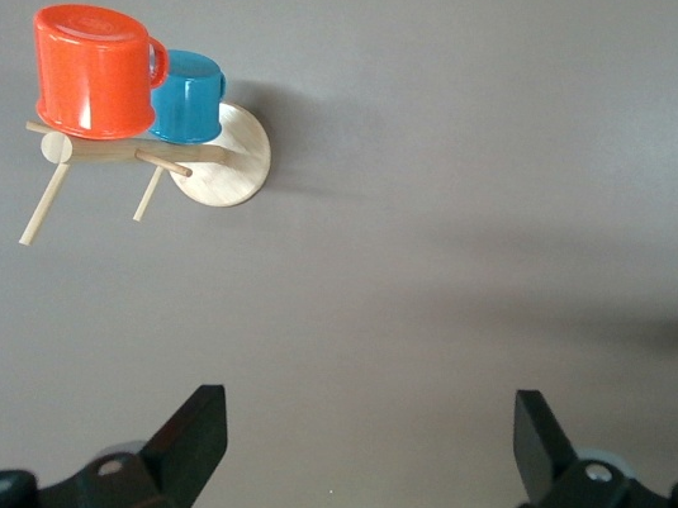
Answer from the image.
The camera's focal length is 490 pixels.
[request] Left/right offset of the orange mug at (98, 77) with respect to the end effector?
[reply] left: 7.6in
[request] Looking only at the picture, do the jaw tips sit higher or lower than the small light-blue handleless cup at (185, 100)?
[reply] lower
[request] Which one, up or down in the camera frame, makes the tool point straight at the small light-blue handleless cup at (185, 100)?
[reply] up
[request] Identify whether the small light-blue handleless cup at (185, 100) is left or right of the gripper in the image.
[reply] left
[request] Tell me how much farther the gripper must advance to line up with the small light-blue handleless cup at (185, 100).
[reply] 12.3in
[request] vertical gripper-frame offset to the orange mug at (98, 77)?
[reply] up: 5.9in
